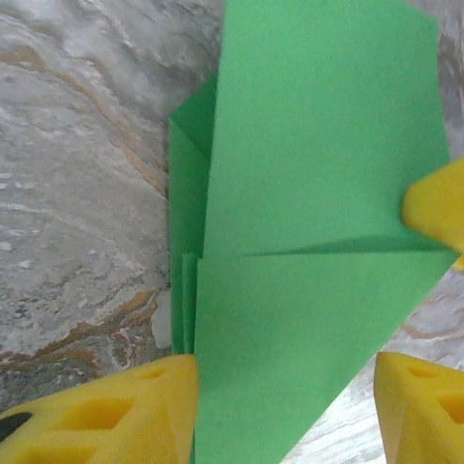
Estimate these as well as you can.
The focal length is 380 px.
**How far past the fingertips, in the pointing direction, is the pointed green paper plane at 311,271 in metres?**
Approx. 0.041 m.

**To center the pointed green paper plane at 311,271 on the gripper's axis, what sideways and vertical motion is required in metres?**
0.009 m to the right, 0.005 m up.

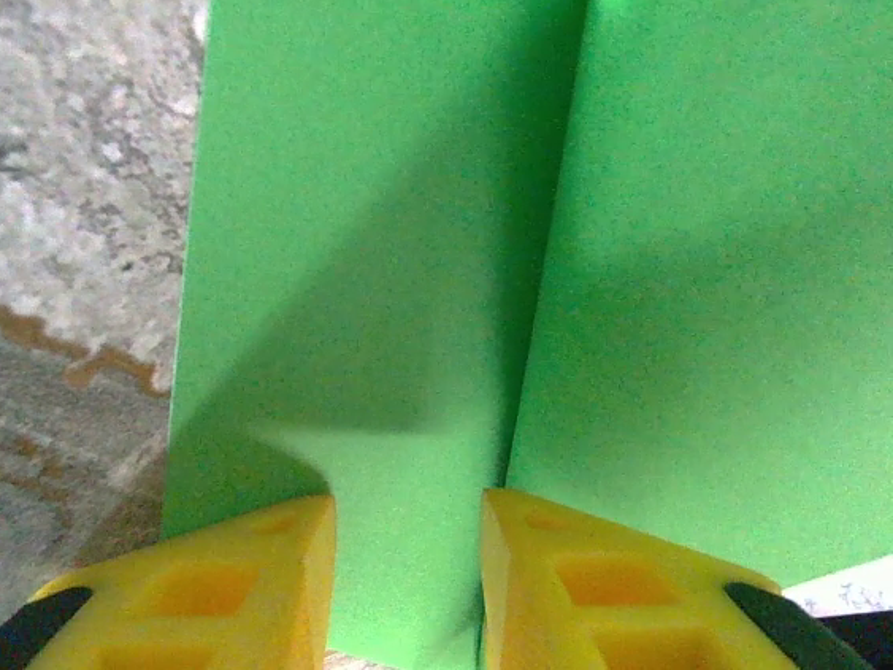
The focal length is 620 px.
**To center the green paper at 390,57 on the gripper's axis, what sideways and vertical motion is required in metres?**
0.002 m to the left, 0.066 m up.

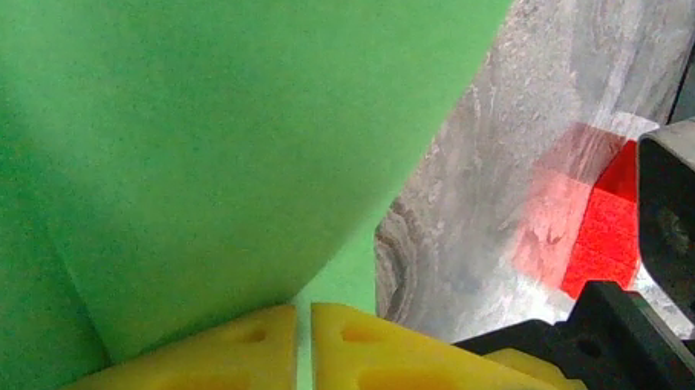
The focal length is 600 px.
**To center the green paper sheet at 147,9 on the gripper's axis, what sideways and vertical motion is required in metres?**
0.015 m to the left, 0.056 m up.

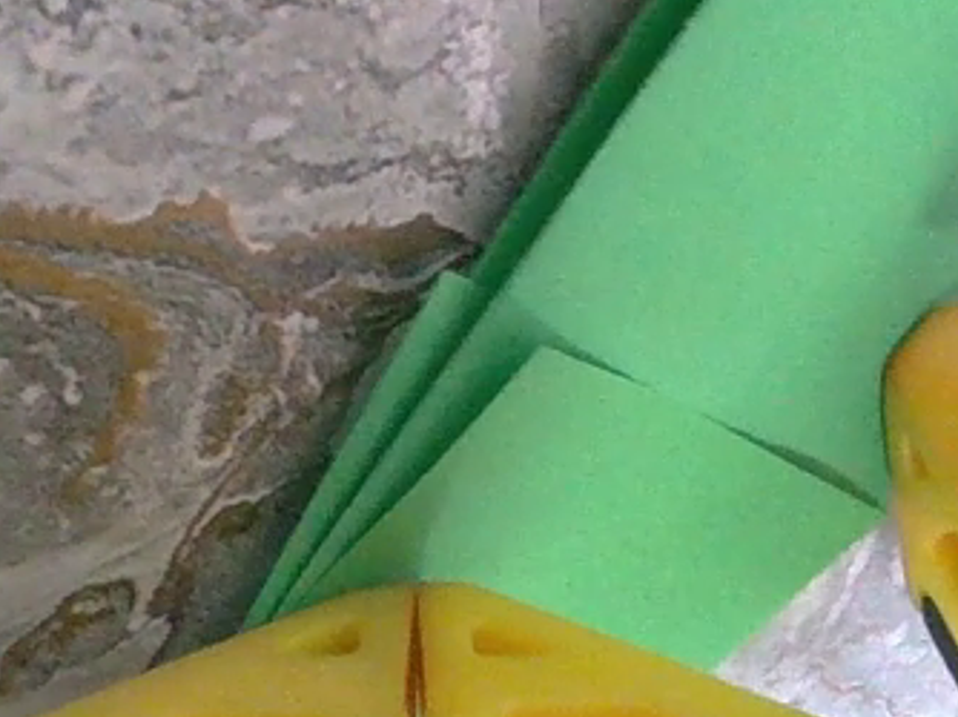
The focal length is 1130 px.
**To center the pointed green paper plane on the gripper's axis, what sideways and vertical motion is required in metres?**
0.020 m to the right, 0.009 m up.

